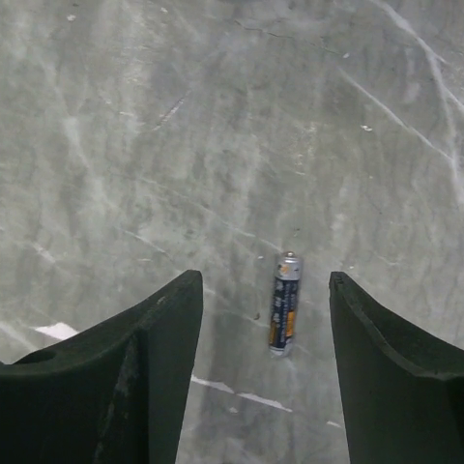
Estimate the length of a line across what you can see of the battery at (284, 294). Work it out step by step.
True size ≈ 4.3 cm
Opposite edges: (277, 355), (290, 251)
Apparent size = sqrt((290 - 277)^2 + (355 - 251)^2) = 105 px
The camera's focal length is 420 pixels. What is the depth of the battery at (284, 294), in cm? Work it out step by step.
Depth = focal length * true size / apparent size = 420 * 4.3 / 105 = 17.2 cm
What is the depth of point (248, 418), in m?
0.184
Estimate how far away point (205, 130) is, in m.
0.168
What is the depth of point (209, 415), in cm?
18.3
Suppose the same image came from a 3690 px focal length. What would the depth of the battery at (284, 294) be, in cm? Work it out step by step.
Depth = focal length * true size / apparent size = 3690 * 4.3 / 105 = 151.1 cm
